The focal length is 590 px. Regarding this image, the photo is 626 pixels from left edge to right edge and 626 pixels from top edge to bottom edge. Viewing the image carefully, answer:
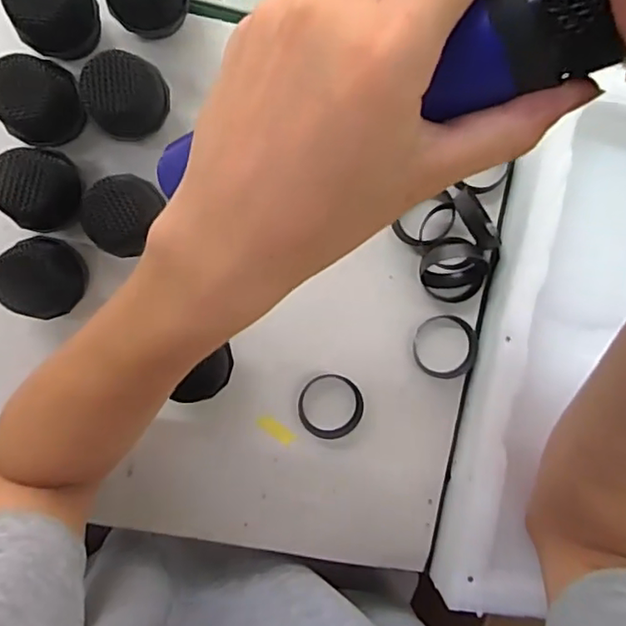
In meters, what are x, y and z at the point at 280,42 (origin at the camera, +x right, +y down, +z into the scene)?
(-0.009, -0.075, 0.162)

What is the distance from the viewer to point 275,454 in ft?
1.339

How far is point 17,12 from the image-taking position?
12.69 inches

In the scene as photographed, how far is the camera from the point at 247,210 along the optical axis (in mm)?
178

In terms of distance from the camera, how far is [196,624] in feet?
1.326

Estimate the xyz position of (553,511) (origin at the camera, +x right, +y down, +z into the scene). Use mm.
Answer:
(141, 116, 343)

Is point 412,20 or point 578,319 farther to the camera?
point 578,319

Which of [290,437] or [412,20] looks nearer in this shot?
[412,20]

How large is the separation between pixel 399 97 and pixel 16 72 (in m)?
0.251

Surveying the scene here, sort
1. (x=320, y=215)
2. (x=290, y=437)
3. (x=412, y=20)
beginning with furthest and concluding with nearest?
(x=290, y=437) > (x=320, y=215) > (x=412, y=20)

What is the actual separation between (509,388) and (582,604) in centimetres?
12.5

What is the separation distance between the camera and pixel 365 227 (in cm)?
19.1

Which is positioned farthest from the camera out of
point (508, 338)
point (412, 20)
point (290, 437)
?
point (290, 437)

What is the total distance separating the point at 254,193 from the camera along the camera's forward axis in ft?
0.577

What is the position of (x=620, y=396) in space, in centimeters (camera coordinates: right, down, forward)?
(14.2, 3.9, 27.1)

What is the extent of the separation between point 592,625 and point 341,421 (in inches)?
7.17

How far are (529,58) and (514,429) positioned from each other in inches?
10.41

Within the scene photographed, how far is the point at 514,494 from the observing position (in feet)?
1.261

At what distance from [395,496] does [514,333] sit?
5.62 inches

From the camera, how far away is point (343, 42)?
15.2 centimetres

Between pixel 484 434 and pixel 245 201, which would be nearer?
pixel 245 201

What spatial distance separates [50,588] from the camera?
27.4cm

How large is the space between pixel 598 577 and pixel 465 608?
0.319 feet
